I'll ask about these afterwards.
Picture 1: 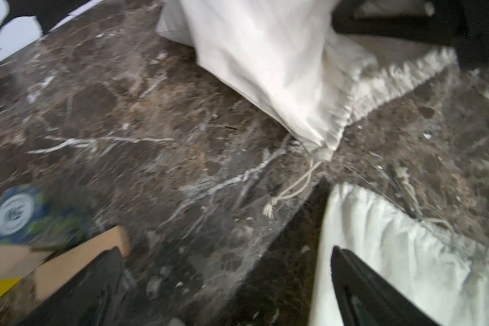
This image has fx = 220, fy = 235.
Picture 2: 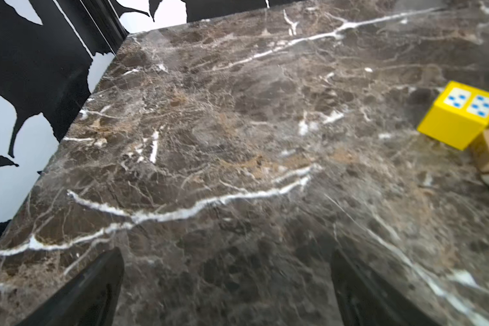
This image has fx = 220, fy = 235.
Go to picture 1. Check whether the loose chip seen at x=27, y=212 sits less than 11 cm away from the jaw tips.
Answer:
no
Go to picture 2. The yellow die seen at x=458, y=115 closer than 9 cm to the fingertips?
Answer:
no
